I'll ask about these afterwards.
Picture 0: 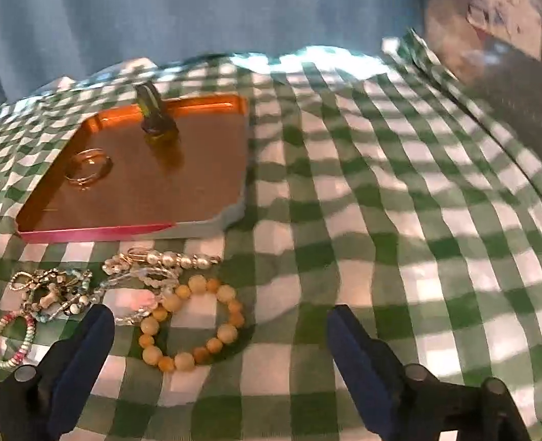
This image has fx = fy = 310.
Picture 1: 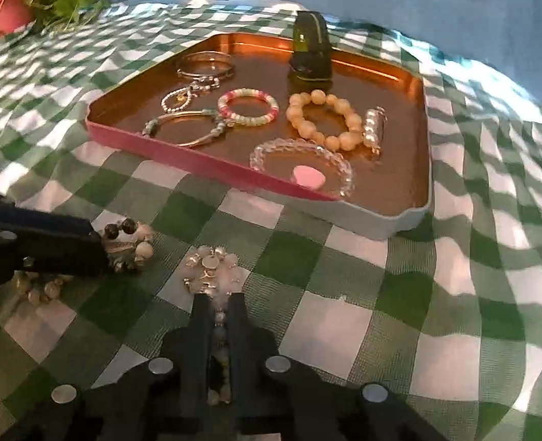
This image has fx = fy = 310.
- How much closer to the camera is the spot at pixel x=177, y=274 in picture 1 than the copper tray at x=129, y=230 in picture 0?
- 105mm
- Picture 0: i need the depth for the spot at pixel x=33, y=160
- 359mm
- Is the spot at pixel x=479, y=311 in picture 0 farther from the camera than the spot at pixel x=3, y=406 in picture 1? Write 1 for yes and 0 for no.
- 1
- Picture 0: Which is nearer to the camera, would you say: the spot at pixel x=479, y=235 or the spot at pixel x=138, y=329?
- the spot at pixel x=138, y=329
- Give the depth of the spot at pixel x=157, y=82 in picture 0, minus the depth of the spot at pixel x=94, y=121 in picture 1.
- 298mm
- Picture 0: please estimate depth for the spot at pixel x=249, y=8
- 447mm
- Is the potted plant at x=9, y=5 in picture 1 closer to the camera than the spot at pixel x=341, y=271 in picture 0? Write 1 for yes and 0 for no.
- 0
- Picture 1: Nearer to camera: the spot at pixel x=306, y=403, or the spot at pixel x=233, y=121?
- the spot at pixel x=306, y=403
